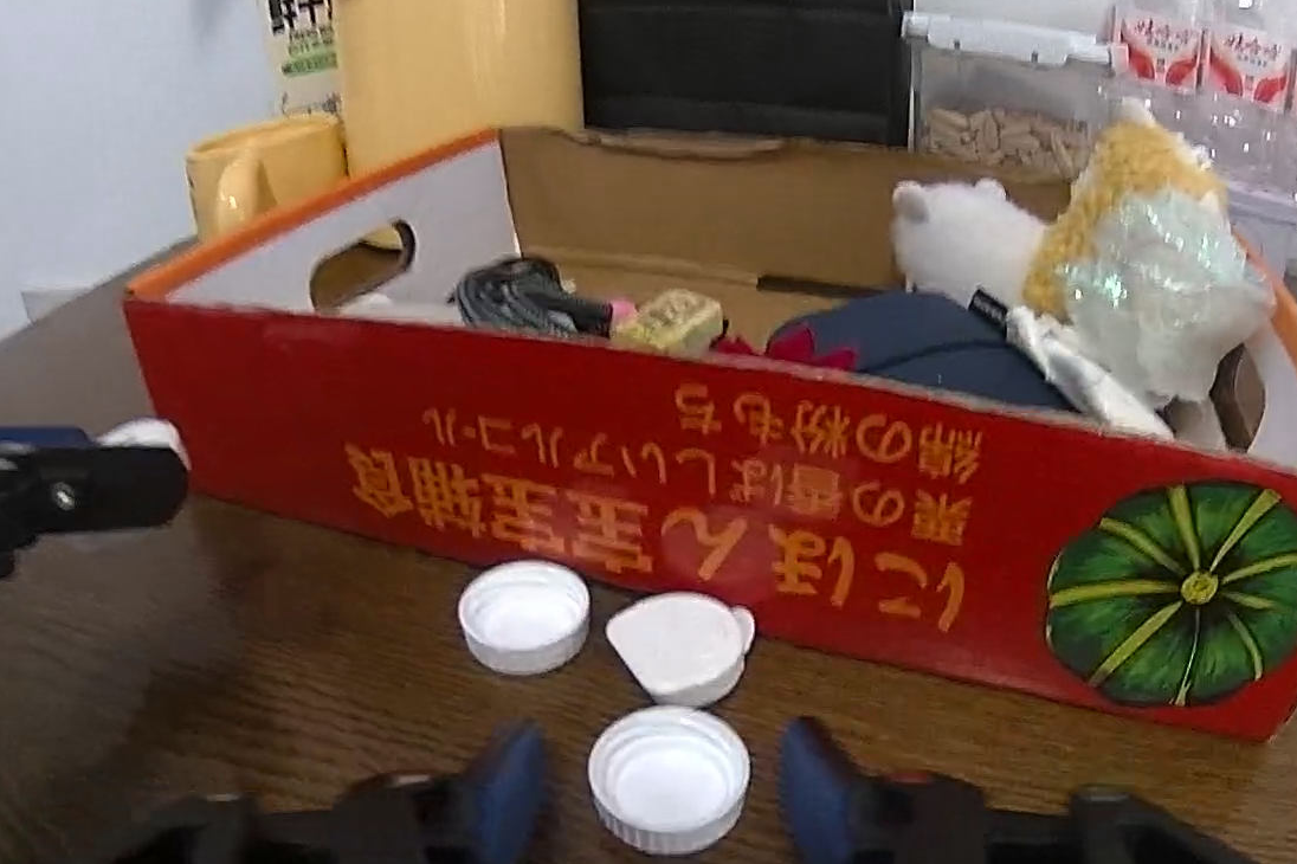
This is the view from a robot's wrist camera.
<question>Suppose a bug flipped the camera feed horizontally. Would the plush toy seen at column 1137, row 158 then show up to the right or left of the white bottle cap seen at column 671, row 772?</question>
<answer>left</answer>
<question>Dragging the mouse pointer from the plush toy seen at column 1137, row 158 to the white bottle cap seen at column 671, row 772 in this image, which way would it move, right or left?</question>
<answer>left</answer>
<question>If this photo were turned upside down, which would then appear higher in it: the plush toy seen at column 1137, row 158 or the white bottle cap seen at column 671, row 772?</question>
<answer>the white bottle cap</answer>
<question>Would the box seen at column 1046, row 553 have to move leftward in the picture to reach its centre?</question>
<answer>yes</answer>
